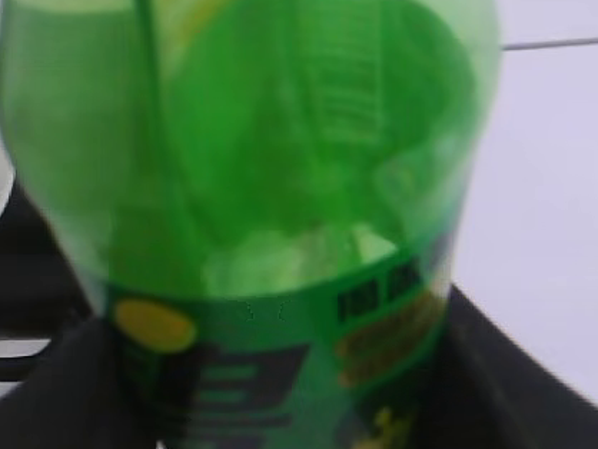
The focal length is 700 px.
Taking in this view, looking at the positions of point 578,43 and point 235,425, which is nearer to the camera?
point 235,425

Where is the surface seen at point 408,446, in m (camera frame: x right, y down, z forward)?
(0.017, 0.034, 0.110)

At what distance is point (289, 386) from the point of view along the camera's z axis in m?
0.09

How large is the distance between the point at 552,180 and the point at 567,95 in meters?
0.05

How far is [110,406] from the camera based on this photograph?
0.09 m

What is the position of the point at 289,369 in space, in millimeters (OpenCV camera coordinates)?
(-1, 18, 88)

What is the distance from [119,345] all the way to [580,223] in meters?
0.36

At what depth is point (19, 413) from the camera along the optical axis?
3.14 inches

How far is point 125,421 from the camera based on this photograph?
0.322 ft

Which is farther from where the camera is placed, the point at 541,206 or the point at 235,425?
the point at 541,206

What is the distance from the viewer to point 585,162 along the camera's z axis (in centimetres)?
40.8

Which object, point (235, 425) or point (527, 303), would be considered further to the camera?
point (527, 303)

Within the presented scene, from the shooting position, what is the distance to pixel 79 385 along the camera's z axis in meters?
0.09

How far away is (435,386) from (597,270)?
0.34m

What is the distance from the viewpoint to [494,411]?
0.262 feet

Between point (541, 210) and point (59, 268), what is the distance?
0.27 m

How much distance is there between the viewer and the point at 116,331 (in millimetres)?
96

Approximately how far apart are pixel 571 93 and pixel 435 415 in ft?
1.16

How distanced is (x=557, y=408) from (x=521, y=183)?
1.125 feet

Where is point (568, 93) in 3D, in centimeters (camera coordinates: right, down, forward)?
(15.9, -7.7, 41.3)

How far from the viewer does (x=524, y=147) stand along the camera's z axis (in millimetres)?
407
